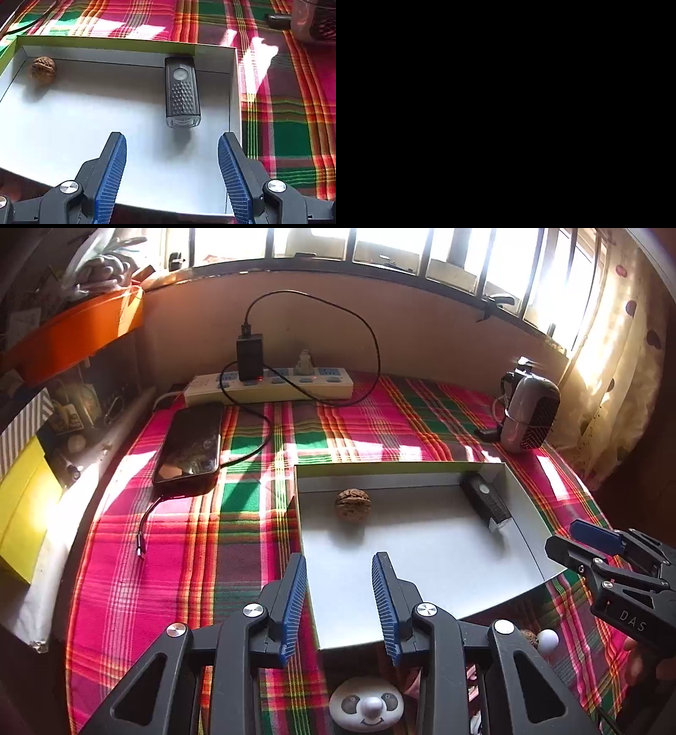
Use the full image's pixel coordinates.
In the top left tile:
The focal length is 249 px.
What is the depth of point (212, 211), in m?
0.158
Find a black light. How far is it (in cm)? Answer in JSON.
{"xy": [182, 93], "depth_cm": 20.1}
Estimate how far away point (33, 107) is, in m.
0.221
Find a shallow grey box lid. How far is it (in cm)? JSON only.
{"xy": [75, 129], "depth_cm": 20.5}
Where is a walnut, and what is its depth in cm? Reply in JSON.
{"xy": [43, 68], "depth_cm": 22.9}
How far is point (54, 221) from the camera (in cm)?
5.7
